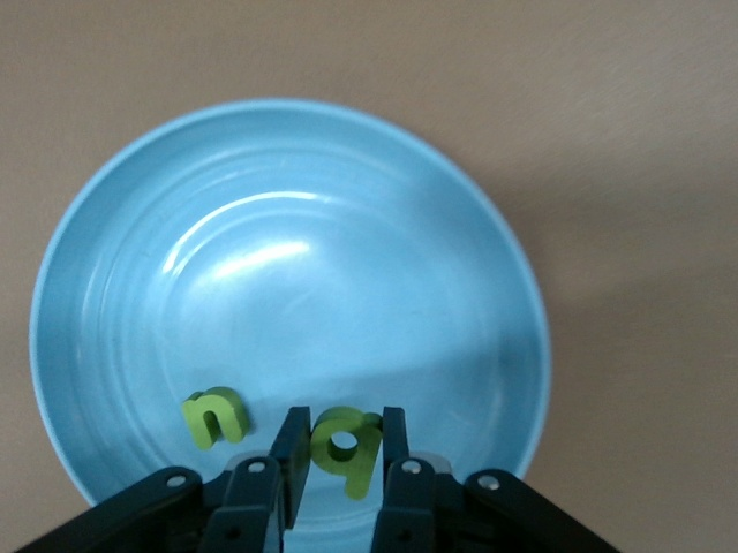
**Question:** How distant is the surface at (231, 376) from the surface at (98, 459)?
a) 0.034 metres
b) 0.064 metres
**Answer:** b

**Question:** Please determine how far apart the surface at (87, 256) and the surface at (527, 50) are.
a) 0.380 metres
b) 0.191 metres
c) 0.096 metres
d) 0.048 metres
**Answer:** b

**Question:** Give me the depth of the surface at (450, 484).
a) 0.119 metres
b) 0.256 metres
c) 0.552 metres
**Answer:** a

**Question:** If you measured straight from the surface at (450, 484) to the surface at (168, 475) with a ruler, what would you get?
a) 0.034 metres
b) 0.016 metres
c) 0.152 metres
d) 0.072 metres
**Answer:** d

